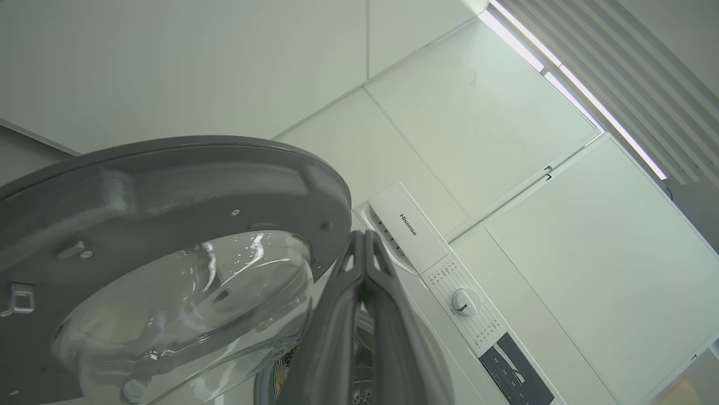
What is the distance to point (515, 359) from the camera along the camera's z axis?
17.51 inches

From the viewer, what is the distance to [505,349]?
0.449 meters

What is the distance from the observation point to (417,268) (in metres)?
0.490

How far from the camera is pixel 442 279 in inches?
18.97

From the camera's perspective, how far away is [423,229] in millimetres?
508

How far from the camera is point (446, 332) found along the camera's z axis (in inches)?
18.12
